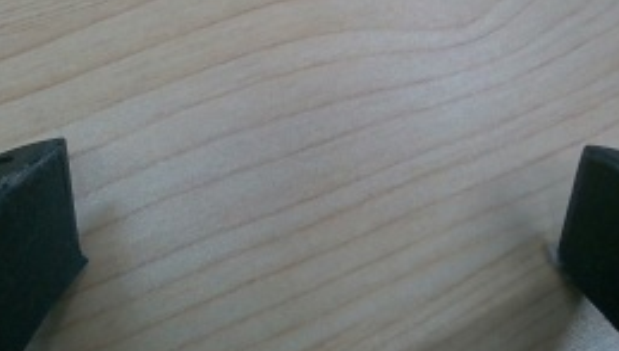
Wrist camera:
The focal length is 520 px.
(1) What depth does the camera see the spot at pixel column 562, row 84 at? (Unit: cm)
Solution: 12.0 cm
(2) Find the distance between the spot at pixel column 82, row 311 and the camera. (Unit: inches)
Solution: 3.7 in
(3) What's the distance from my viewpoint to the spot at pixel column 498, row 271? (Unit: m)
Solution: 0.103 m
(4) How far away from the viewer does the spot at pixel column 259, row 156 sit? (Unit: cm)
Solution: 10.8 cm
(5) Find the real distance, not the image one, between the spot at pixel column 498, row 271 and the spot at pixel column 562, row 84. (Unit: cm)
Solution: 4.7 cm
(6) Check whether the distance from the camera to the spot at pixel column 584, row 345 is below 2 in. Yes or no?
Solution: no
